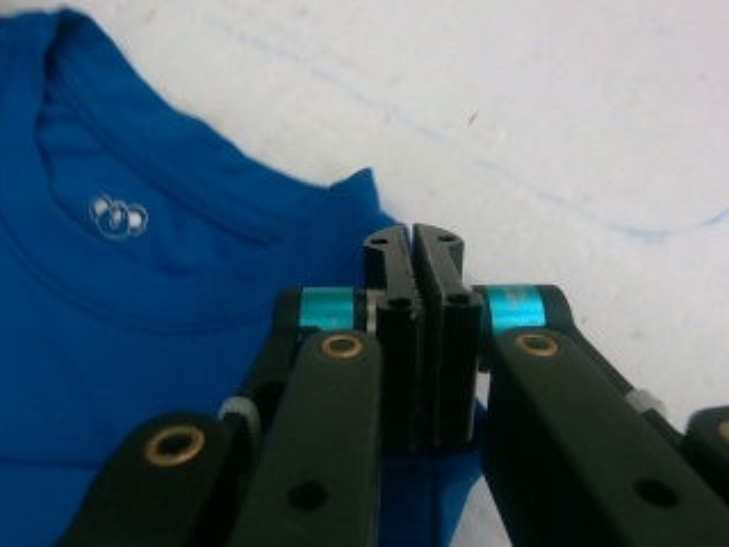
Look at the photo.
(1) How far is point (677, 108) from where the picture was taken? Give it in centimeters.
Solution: Point (677, 108) sits about 14.9 centimeters away.
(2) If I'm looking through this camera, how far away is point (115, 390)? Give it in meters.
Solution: About 0.113 meters.
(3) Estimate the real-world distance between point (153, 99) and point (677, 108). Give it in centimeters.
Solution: That's roughly 16.1 centimeters.
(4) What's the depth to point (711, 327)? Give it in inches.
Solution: Looks like 4.7 inches.
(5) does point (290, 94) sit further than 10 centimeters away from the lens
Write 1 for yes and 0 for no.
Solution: 1
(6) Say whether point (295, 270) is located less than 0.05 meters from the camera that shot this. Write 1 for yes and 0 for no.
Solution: 0
